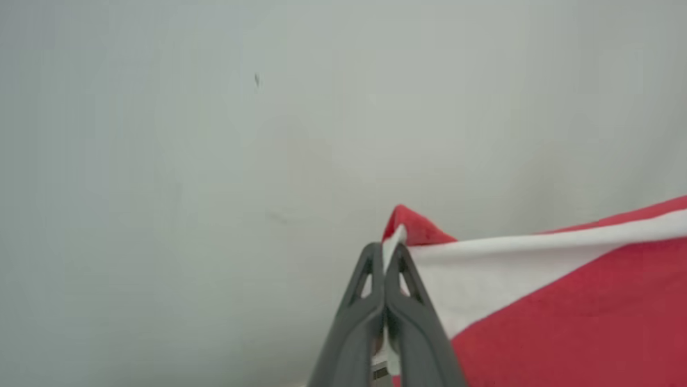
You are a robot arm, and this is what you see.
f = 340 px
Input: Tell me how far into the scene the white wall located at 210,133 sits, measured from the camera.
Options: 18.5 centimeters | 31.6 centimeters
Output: 31.6 centimeters
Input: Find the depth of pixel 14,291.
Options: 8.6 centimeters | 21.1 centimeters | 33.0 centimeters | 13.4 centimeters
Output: 33.0 centimeters
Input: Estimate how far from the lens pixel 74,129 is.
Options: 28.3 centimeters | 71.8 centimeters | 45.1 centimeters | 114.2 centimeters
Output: 28.3 centimeters
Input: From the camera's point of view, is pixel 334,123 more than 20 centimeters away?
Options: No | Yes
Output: Yes
